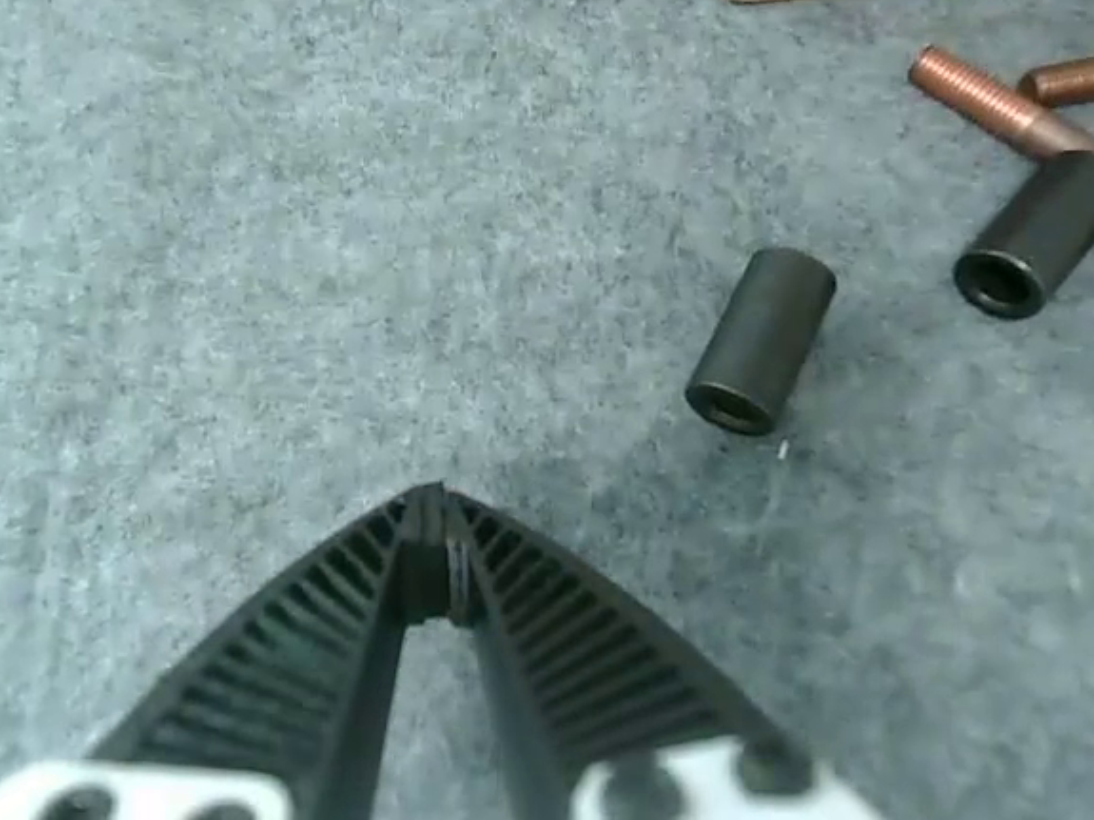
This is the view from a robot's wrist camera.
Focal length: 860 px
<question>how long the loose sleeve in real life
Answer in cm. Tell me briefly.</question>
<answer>It comes to about 3.7cm.</answer>
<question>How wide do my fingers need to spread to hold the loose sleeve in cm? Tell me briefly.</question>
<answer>Around 1.7cm, I'd say.</answer>
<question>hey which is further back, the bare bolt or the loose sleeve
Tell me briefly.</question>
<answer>The bare bolt sits farther back.</answer>
